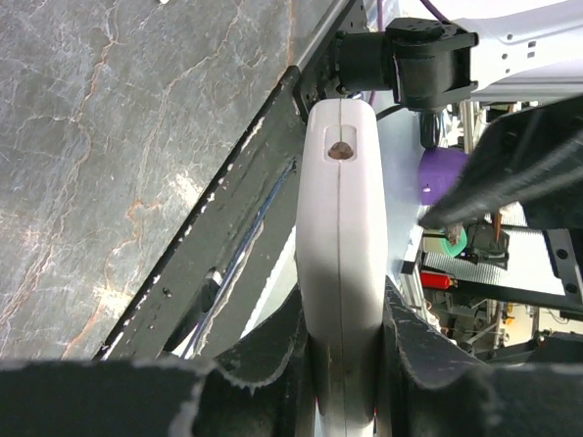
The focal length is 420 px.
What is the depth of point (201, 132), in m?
0.309
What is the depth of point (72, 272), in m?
0.229
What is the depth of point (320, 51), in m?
0.449
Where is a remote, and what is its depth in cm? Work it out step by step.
Location: (340, 232)
Edges: (298, 278), (385, 278)
Size in the image = 385 − 298 = 87 px
Real size ≈ 1.6 cm
Depth = focal length × real size / size in the image = 420 × 1.6 / 87 = 7.7 cm
